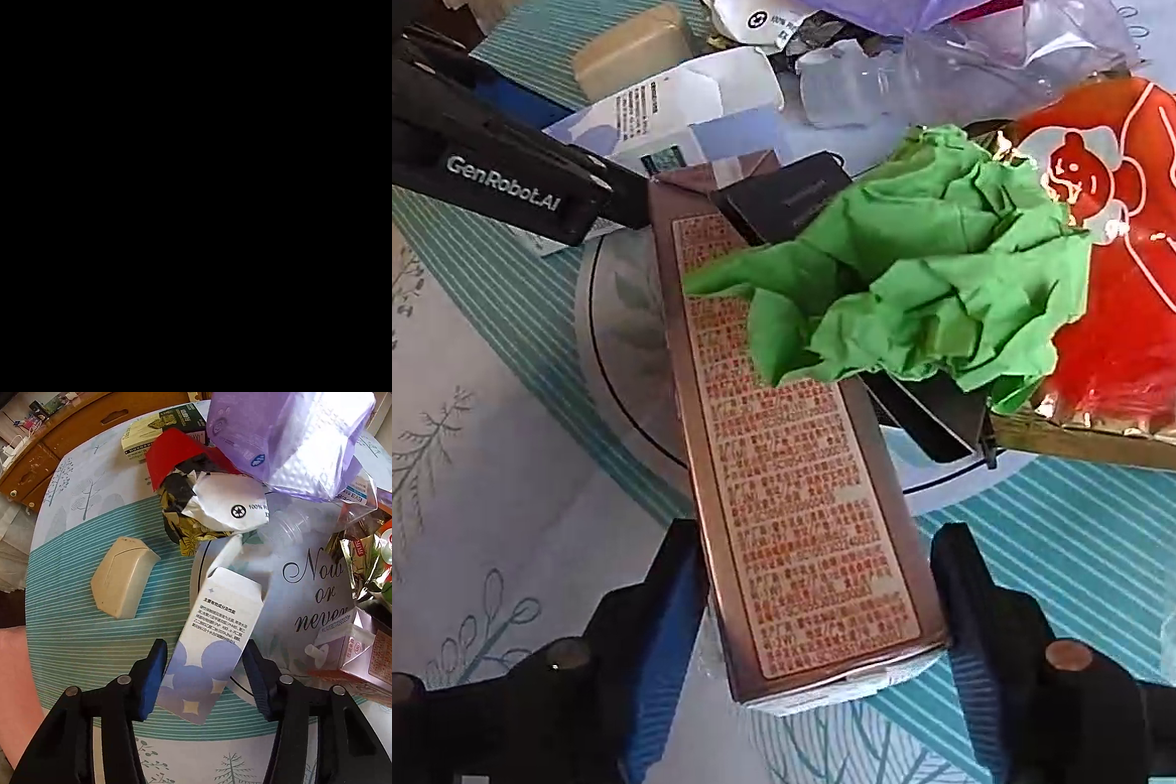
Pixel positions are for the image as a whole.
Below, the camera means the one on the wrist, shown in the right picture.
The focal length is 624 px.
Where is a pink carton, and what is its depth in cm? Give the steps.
Pixel: (795, 462)
Endpoints: (686, 454), (872, 413)
Apparent size = sqrt((872 - 686)^2 + (454 - 413)^2) = 190 px
Actual size ≈ 3.6 cm
Distance = focal length * actual size / apparent size = 624 * 3.6 / 190 = 11.8 cm
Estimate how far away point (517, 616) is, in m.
0.173
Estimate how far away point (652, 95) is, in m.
0.213
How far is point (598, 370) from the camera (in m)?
0.207
